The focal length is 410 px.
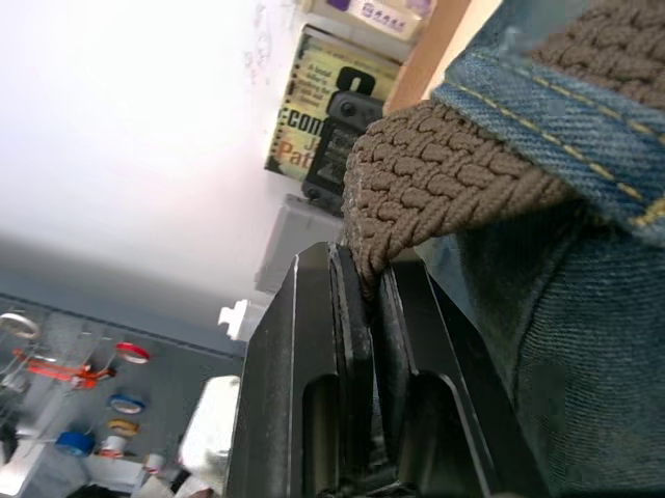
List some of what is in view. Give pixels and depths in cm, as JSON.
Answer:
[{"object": "braided belt", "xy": [435, 176], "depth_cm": 7.0}]

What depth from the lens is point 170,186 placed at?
2.776 feet

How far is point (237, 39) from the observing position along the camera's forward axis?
0.637 metres

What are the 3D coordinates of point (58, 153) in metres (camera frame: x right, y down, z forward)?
(-0.569, -0.189, 0.828)

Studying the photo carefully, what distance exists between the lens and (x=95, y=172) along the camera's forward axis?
84.6 centimetres

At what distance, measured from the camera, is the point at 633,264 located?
0.206 feet

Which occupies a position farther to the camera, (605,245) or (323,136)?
(323,136)

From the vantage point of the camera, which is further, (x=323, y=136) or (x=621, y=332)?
(x=323, y=136)

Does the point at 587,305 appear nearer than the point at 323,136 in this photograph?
Yes

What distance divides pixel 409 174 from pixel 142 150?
0.851 metres

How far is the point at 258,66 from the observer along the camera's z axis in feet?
2.157

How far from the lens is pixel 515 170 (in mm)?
64

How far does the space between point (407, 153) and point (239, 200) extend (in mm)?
803

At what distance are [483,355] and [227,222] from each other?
86.7cm

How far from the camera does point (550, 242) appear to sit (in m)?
0.076

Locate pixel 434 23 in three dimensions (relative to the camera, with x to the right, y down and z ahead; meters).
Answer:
(0.121, -0.265, 0.482)

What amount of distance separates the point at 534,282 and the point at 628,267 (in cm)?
1.8

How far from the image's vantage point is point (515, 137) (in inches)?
2.58
